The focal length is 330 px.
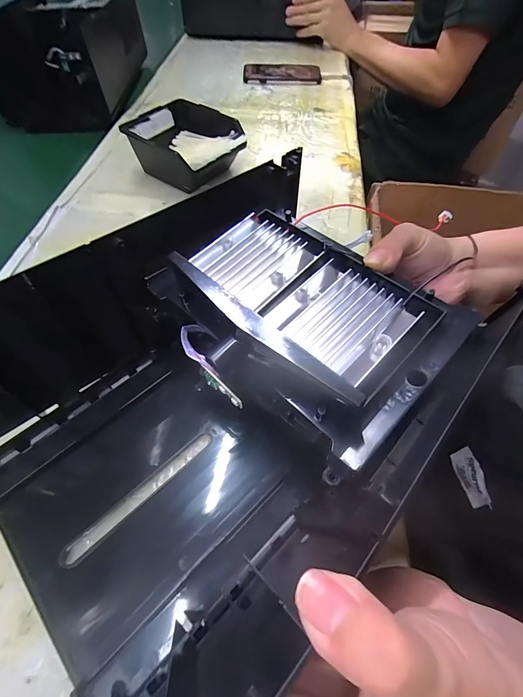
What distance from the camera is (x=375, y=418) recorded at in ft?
0.597

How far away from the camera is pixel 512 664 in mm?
138

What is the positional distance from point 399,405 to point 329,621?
110 millimetres

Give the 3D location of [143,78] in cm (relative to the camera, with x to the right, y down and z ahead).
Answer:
(-26.2, -59.8, 73.1)

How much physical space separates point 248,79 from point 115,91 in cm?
28.6

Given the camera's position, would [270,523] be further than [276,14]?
No

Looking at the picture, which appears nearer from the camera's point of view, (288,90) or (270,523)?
(270,523)

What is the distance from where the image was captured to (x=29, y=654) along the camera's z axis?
7.85 inches

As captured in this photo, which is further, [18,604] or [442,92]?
[442,92]

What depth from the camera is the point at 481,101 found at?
0.754 metres

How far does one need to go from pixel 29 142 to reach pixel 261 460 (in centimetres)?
74.2

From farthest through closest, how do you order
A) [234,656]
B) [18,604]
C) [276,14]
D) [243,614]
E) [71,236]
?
[276,14]
[71,236]
[18,604]
[243,614]
[234,656]

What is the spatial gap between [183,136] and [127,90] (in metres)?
0.357

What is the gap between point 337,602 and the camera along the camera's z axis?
0.105m

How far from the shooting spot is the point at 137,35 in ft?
2.219

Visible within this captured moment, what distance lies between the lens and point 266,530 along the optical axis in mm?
229

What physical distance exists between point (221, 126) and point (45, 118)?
39.9cm

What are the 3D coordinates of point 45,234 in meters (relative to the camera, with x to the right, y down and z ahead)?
(-0.264, -0.139, 0.404)

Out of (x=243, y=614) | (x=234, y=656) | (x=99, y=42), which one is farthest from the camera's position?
(x=99, y=42)

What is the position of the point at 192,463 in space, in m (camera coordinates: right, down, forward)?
(-0.055, 0.091, 0.260)

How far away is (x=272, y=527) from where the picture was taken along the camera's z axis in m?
0.229

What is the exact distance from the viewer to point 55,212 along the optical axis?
1.418 ft

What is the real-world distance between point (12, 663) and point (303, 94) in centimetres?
87.1
